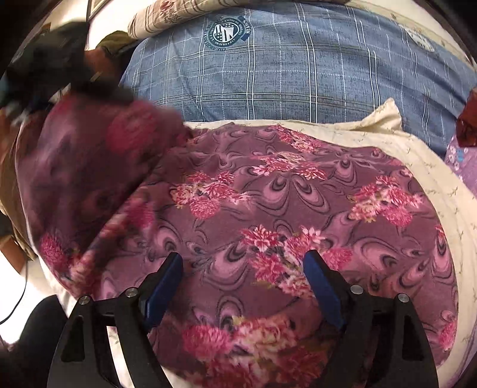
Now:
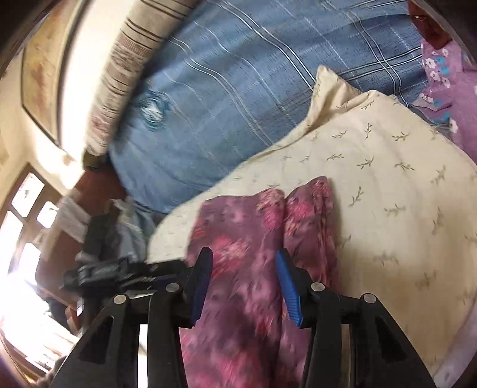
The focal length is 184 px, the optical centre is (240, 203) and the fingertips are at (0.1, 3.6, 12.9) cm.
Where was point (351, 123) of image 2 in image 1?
[395, 142]
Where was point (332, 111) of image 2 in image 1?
[380, 129]
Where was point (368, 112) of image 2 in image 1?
[411, 143]
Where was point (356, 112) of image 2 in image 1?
[402, 139]
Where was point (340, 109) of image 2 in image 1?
[387, 131]
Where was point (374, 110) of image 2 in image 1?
[415, 145]
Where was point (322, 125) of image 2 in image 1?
[369, 132]
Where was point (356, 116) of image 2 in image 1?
[401, 140]
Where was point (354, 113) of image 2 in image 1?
[400, 138]
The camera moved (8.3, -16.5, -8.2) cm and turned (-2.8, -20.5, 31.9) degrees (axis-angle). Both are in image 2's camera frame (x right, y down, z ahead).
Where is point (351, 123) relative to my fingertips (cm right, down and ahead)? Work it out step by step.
Match in image 1: (395, 142)
Lens distortion: too large to triangulate
Depth ~ 22.6 cm
Right of the camera ~ 17.0 cm
Down from the camera ~ -12.3 cm
From the fingertips = (right, down, depth) - fingertips = (17.0, -12.3, 22.6) - (0.1, 3.6, 12.9) = (16.9, -15.9, 9.7) cm
Between the fingers? no
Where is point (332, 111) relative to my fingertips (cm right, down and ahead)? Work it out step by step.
Match in image 1: (380, 129)
Lens distortion: too large to triangulate
Depth ~ 23.8 cm
Right of the camera ~ 14.5 cm
Down from the camera ~ -14.5 cm
From the fingertips = (right, down, depth) - fingertips = (14.5, -14.5, 23.8) - (0.1, 3.6, 12.9) = (14.4, -18.1, 10.9) cm
Between the fingers? no
